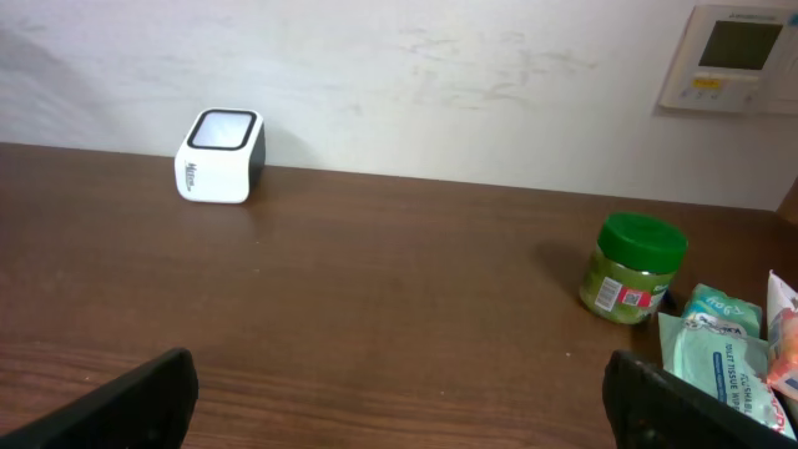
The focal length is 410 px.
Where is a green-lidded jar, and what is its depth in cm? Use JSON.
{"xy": [635, 265], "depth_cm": 34.1}
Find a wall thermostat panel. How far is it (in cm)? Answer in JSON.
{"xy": [738, 56], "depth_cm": 52.2}
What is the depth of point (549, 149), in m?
0.599
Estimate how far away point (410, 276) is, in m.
0.410
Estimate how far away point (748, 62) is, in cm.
52.4
